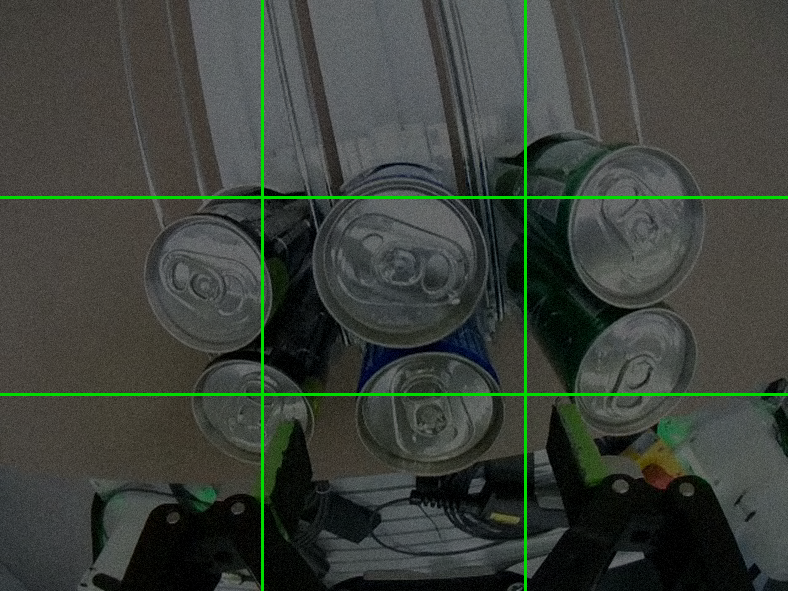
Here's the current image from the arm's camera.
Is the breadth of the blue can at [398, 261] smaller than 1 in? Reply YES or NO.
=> NO
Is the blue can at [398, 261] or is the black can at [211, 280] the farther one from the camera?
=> the black can
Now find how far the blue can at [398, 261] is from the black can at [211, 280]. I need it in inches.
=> approximately 2.7 in
